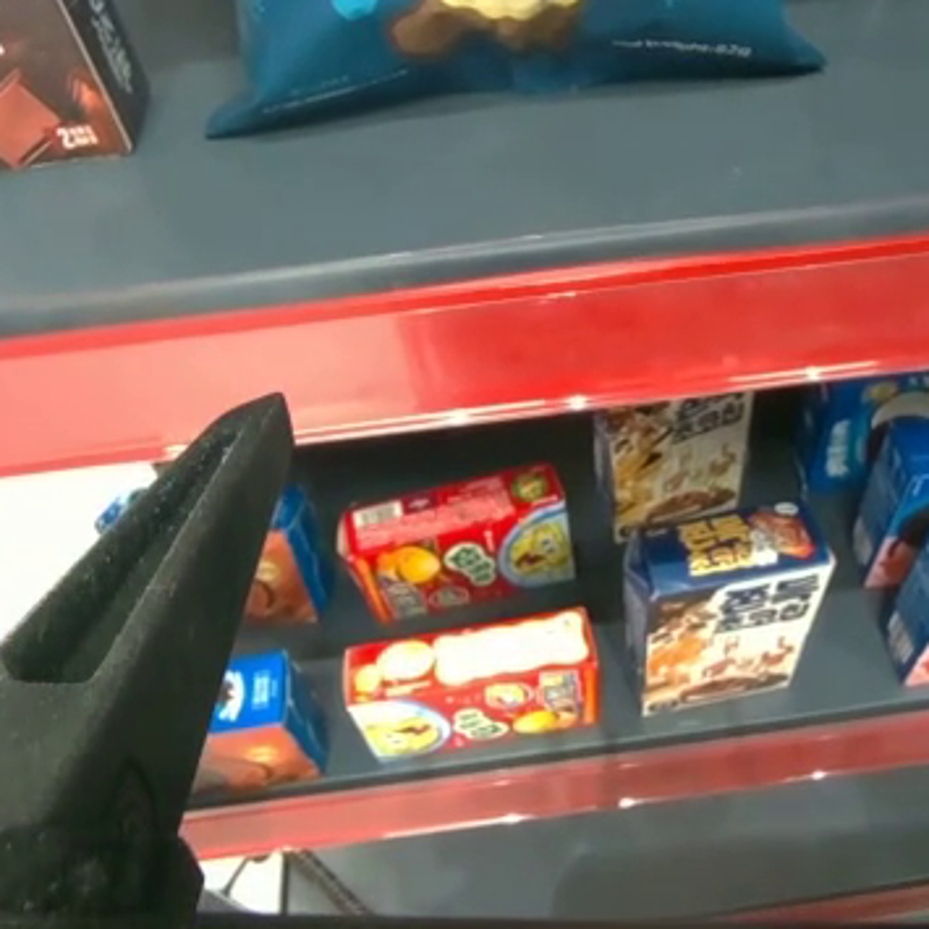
Prompt: Look at the chip bag at column 341, row 56. Is the orange box at column 482, row 684 closer to the camera than that, or farther?
(A) closer (B) farther
Response: B

Prompt: To drag the chip bag at column 341, row 56 across to the orange box at column 482, row 684, does it go up or down in the image?
(A) up (B) down
Response: B

Prompt: Keeping the orange box at column 482, row 684 where it is, which way must the chip bag at column 341, row 56 be moved to reach it, right or left?
(A) right (B) left
Response: A

